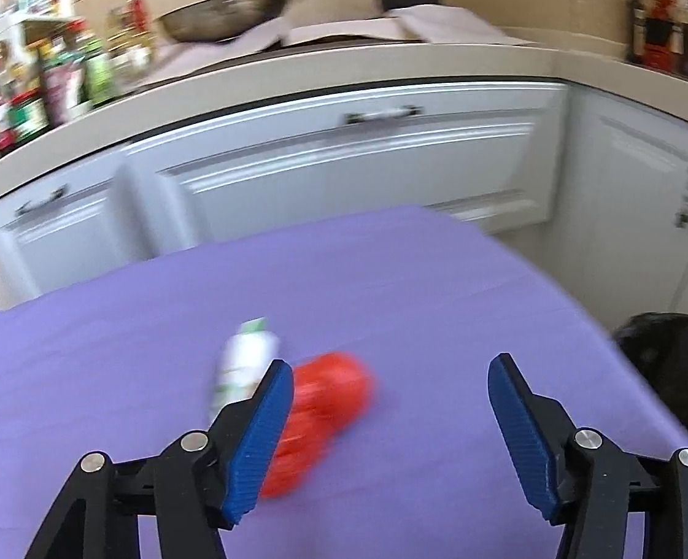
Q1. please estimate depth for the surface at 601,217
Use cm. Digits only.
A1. 61

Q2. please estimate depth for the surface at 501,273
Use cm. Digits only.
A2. 29

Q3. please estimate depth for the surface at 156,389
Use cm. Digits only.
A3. 24

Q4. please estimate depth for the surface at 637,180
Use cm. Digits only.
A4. 50

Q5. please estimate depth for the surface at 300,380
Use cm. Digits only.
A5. 19

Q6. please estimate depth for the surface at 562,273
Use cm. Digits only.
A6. 78

